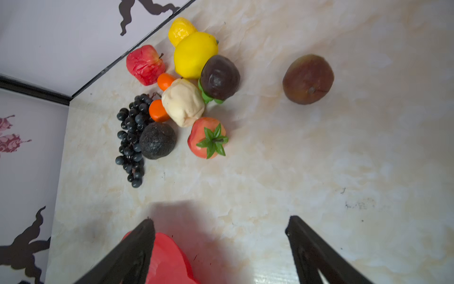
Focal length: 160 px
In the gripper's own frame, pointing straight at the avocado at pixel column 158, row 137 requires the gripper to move down.
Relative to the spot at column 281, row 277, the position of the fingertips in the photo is higher.
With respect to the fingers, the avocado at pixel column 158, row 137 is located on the left.
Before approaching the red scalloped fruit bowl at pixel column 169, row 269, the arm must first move 9.0 cm to the left and 22.2 cm down.
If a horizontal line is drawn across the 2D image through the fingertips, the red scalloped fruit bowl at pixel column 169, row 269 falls below it.
